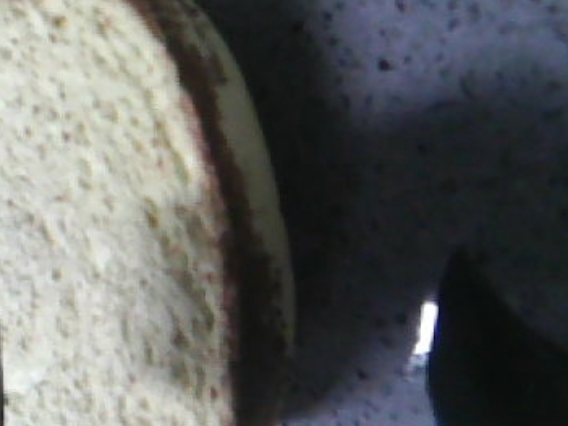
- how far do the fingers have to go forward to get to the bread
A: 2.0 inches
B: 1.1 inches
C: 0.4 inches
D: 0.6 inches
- A: 2.0 inches
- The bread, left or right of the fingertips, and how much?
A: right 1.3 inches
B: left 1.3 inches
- B: left 1.3 inches
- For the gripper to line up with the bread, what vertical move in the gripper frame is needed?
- up 0.4 inches
